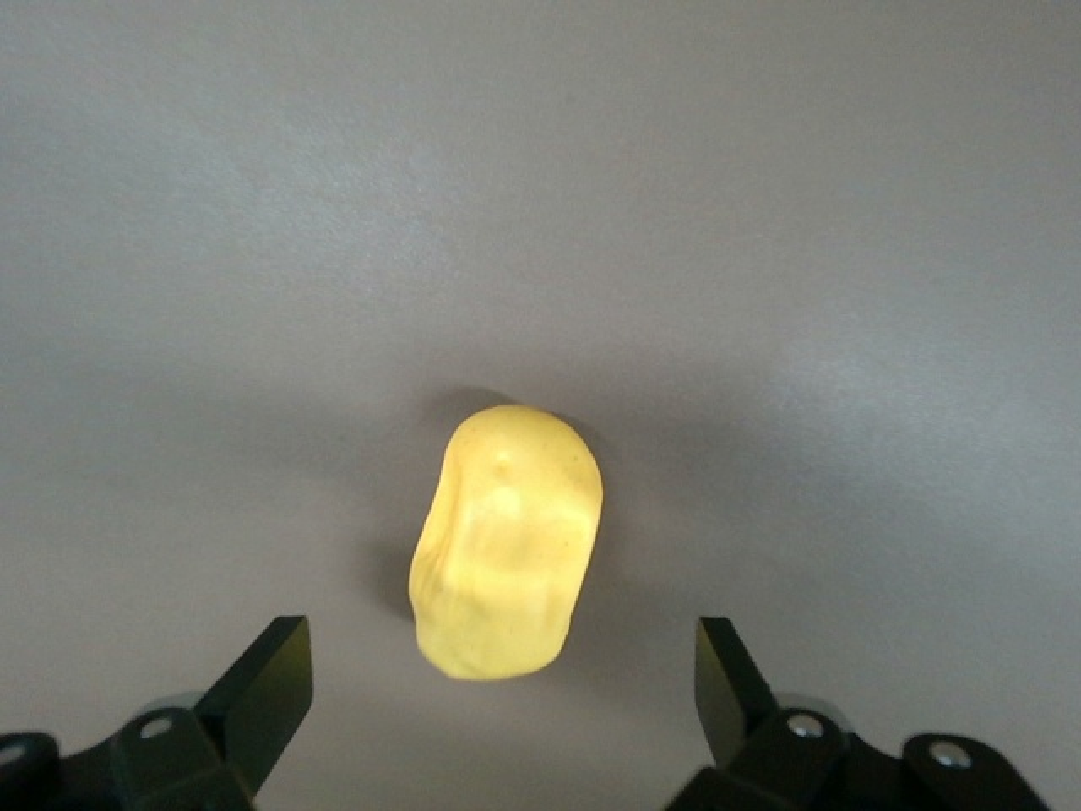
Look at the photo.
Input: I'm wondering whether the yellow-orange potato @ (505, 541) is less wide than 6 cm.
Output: Yes
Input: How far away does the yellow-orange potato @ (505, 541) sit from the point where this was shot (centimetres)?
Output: 17.5 cm
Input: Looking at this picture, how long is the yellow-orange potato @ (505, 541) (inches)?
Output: 3.1 in
